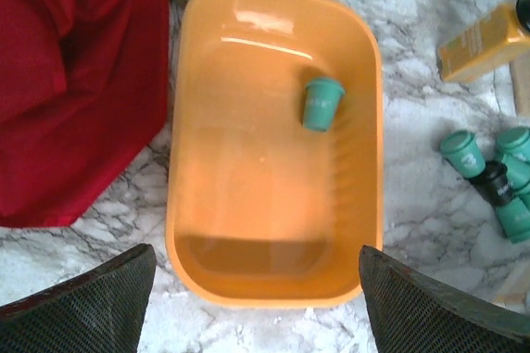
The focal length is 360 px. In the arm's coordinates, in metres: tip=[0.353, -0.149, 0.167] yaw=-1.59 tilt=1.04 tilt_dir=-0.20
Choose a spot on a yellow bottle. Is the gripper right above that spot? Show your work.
Yellow bottle: at (515, 27)
Where the gripper would land: (196, 254)
Gap right in the image ~ 0.266 m
Gap up in the image ~ 0.199 m
Image right, in the arm's axes = (cos(yaw), sin(yaw)) = (cos(-1.59), sin(-1.59)) = (-0.019, -1.000)
Image up, in the arm's axes = (-sin(yaw), cos(yaw)) = (1.000, -0.019)
Move = gap right * image right + gap up * image up = 0.266 * (-0.019, -1.000) + 0.199 * (1.000, -0.019) = (0.194, -0.270) m
New position = tip + move = (0.353, -0.149) + (0.194, -0.270) = (0.547, -0.419) m
Distance to move = sqrt(0.194**2 + (-0.270)**2) = 0.332 m
Lined up (within 0.02 m)? 0.332 >= 0.02, so no
